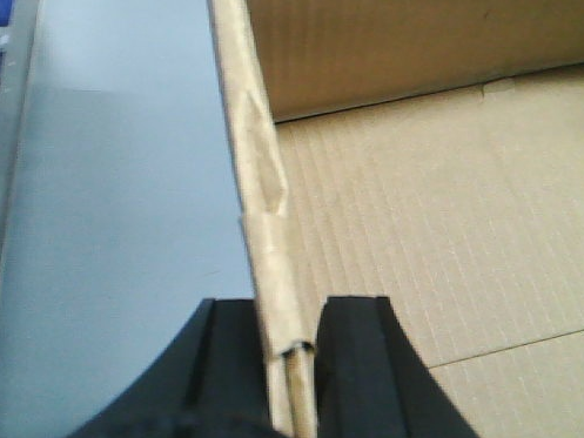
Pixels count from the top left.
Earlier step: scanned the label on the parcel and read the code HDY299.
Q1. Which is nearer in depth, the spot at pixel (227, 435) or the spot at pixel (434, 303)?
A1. spot at pixel (227, 435)

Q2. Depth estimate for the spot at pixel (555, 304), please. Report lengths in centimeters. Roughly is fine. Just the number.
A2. 29

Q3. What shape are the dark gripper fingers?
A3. Tapered, narrower at the tips

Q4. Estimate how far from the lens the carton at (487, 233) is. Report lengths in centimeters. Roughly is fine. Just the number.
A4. 31

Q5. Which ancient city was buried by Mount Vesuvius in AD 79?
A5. Pompeii was buried when Mount Vesuvius erupted in AD 79.

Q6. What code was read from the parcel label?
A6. HDY299

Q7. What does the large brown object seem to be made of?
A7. Cardboard

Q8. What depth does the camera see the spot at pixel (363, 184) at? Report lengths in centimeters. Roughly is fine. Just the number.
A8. 32

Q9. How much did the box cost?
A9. The photo doesn't show what the box cost, so I can't tell.

